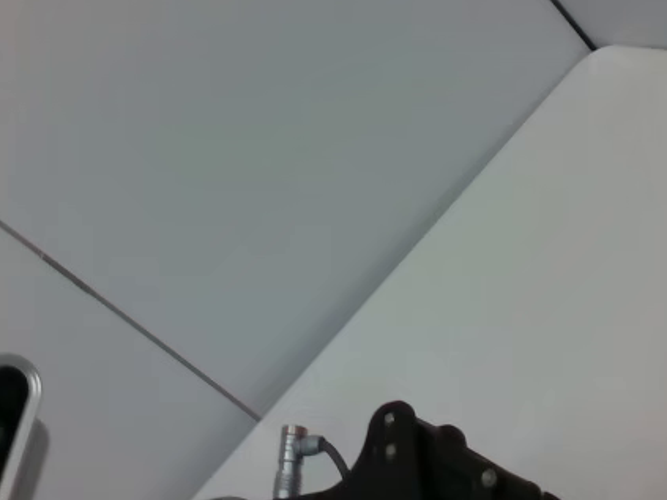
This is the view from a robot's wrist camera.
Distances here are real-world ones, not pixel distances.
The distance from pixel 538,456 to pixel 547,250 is 15.8 centimetres.
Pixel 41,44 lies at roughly 61.5 centimetres from the camera.
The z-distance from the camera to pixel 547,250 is 63.6 centimetres.
